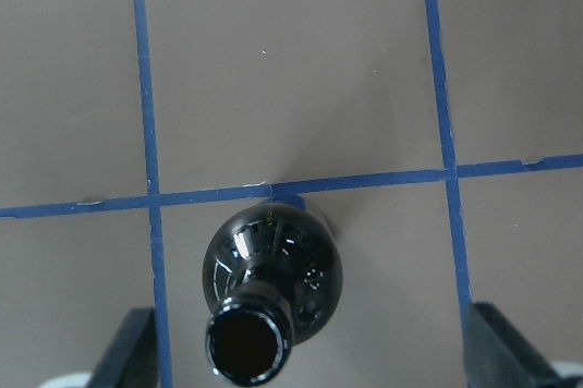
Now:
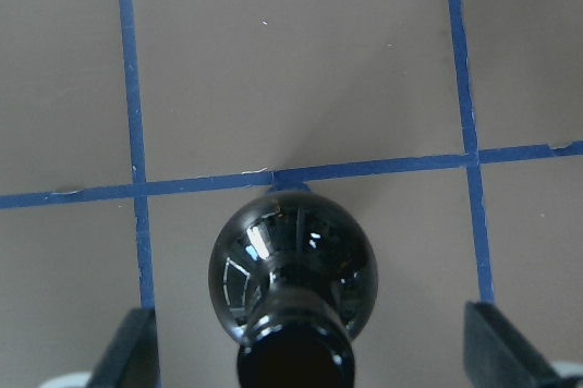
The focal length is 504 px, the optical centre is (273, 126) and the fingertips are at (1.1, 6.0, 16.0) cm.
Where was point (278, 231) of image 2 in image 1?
[259, 237]
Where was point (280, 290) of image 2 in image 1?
[249, 283]
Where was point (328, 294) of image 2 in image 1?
[290, 289]
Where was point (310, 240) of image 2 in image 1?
[284, 245]
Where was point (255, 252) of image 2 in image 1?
[238, 253]
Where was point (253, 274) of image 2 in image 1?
[234, 271]
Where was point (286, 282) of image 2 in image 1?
[256, 278]
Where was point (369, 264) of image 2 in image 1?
[335, 266]
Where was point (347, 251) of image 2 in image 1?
[315, 255]
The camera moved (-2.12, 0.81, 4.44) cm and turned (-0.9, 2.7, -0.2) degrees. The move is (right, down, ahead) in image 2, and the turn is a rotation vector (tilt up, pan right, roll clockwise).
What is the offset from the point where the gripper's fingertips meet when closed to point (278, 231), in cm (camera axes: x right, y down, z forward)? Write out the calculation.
In image 1: (259, 237)
Lens distortion: small
Corrected for the turn = (259, 237) rotated by (0.9, -2.7, 0.2) degrees = (235, 229)
Shift in x = 235 - 278 = -43 px
Pixels from centre = 235 - 273 = -38 px
Depth = (focal length * move right - pixels from centre * move ahead) / shift = (504 * (-2.12) - (-38) * 4.44) / (-43) = (-1068.48 - (-168.72)) / (-43) = -899.76 / (-43) = 20.9 cm
Right of the camera = (x - centre x) * depth / focal length = (278 - 273) * 20.9 / 504 = 0.2 cm
Down from the camera = (y - centre y) * depth / focal length = (231 - 126) * 20.9 / 504 = 4.4 cm
Offset = (right, down, depth) - fingertips = (0.2, 4.4, 20.9) - (1.1, 6.0, 16.0) = (-0.9, -1.6, 4.9) cm
Between the fingers? no
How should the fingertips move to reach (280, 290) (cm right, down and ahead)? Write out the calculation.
In image 1: (249, 283)
Lens distortion: small
Corrected for the turn = (249, 283) rotated by (0.9, -2.7, 0.2) degrees = (225, 275)
Shift in x = 225 - 280 = -55 px
Pixels from centre = 225 - 273 = -48 px
Depth = (focal length * move right - pixels from centre * move ahead) / shift = (504 * (-2.12) - (-48) * 4.44) / (-55) = (-1068.48 - (-213.12)) / (-55) = -855.36 / (-55) = 15.6 cm
Right of the camera = (x - centre x) * depth / focal length = (280 - 273) * 15.6 / 504 = 0.2 cm
Down from the camera = (y - centre y) * depth / focal length = (290 - 126) * 15.6 / 504 = 5.1 cm
Offset = (right, down, depth) - fingertips = (0.2, 5.1, 15.6) - (1.1, 6.0, 16.0) = (-0.9, -0.9, -0.4) cm
Between the fingers? yes
